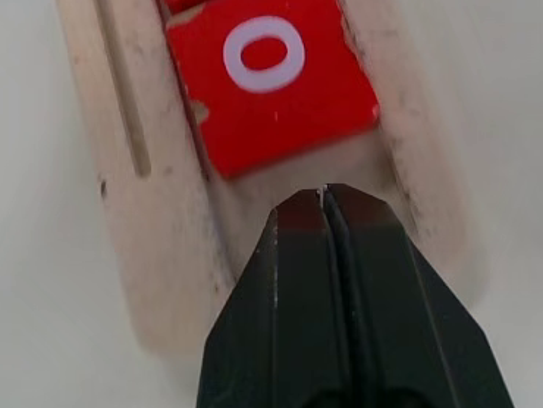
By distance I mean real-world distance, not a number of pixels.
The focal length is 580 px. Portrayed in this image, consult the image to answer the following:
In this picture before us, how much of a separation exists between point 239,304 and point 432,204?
4.6 cm

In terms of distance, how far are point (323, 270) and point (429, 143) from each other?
1.69 inches

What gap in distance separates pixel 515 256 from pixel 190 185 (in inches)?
2.39

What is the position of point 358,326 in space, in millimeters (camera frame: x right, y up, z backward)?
(9, -13, -63)

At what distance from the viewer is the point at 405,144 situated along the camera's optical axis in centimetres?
10.1

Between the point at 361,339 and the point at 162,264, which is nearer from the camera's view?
the point at 361,339

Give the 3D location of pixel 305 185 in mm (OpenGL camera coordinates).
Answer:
(6, 3, -101)

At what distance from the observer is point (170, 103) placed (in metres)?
0.103

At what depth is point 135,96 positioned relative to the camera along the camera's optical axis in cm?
10.4

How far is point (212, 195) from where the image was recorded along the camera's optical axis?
0.102m

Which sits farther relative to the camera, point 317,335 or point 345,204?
point 345,204

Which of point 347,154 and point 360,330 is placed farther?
point 347,154

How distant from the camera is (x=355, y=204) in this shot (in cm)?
8.7

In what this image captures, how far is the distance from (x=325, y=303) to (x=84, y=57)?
0.224 feet

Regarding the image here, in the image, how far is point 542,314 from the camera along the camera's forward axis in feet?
0.343

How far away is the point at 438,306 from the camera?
0.067m

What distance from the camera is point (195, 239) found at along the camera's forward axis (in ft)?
0.322

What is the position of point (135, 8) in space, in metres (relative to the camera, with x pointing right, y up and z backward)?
(-0.025, 0.037, -0.106)

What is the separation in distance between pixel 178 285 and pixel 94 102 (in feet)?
0.120

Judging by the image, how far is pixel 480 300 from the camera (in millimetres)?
106

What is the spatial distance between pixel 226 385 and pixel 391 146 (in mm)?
55
